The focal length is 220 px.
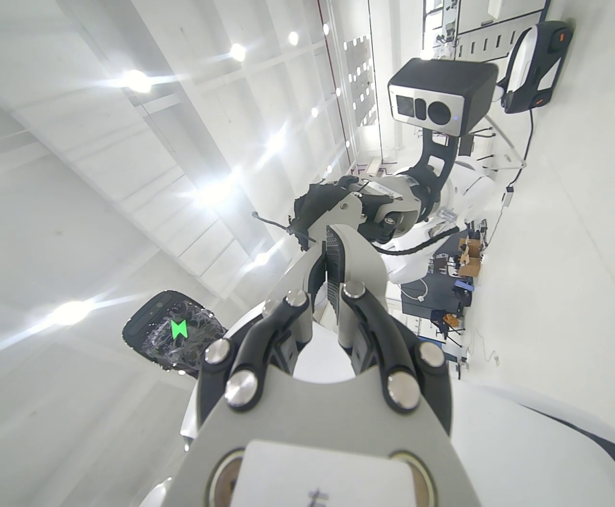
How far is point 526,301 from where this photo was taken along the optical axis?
84.88 inches

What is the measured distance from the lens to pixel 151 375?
13.096ft

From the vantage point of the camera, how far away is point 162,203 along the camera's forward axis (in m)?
4.01

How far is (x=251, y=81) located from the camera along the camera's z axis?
197.18 inches

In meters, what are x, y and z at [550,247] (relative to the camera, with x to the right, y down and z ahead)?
(1.918, 0.085, 1.829)

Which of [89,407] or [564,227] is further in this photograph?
[89,407]

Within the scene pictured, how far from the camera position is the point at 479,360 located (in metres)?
3.50

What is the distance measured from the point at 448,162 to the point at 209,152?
5.42 metres

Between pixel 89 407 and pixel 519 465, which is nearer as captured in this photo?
pixel 519 465

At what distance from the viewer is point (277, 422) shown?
53mm

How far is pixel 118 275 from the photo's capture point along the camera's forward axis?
12.077ft

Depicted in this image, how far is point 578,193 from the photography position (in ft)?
5.08

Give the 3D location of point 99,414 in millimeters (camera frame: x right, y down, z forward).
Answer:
(-3716, 2918, 3495)

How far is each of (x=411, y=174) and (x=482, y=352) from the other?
14.416 ft

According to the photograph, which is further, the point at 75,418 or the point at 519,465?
the point at 75,418

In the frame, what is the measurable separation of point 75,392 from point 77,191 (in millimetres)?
3110

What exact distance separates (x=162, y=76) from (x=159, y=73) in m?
0.06
